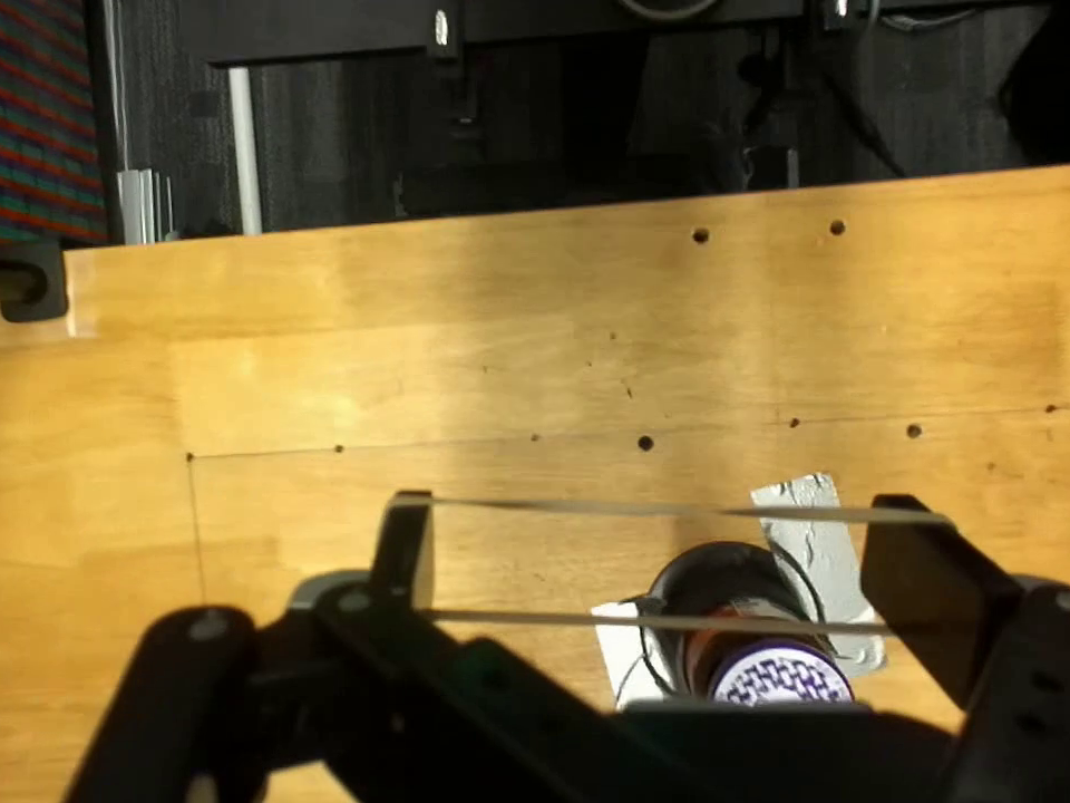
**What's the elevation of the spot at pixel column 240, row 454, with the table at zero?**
0.000 m.

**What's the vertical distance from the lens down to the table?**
0.517 m.

